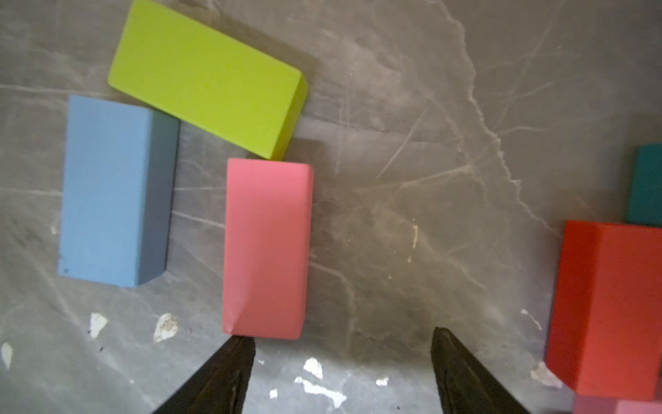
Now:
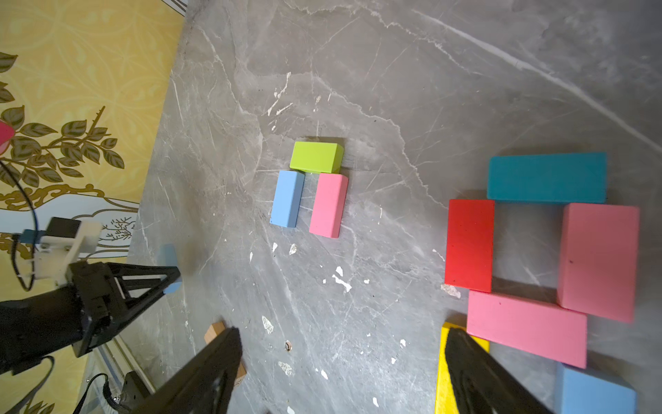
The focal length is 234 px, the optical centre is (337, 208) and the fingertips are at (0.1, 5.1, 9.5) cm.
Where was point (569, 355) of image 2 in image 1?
out of view
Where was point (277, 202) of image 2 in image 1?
[83, 207]
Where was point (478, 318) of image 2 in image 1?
out of view
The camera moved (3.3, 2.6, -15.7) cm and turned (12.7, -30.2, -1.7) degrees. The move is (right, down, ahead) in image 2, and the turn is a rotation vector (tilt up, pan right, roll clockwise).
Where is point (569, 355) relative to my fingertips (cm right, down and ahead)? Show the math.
Match in image 1: out of view, so can't triangulate
Depth ≈ 13.5 cm
Right of the camera ≈ 13.4 cm
Down from the camera ≈ 8.0 cm
Offset = (right, down, depth) − fingertips = (13.4, 8.0, 13.5) − (0.1, 5.1, 9.5) = (13.3, 2.9, 4.0) cm
Between the fingers? no
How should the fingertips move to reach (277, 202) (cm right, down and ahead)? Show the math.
Match in image 1: (83, 207)
Lens distortion: small
Without the rotation = (83, 207) rotated by (-12.7, 30.2, 1.7) degrees = (262, 249)
Shift in y = 249 − 202 = 47 px
Pixels from centre = 249 − 208 = 41 px
Depth = (focal length × move down − pixels from centre × move ahead) ÷ shift = (234 × 2.6 − 41 × (-15.7)) ÷ 47 = (608.4 − (-643.7)) ÷ 47 = 1252.1 ÷ 47 = 26.6 cm
Right of the camera = (x − centre x) × depth ÷ focal length = (277 − 337) × 26.6 ÷ 234 = -6.8 cm
Down from the camera = (y − centre y) × depth ÷ focal length = (202 − 208) × 26.6 ÷ 234 = -0.7 cm
Offset = (right, down, depth) − fingertips = (-6.8, -0.7, 26.6) − (0.1, 5.1, 9.5) = (-6.9, -5.8, 17.1) cm
Between the fingers? no
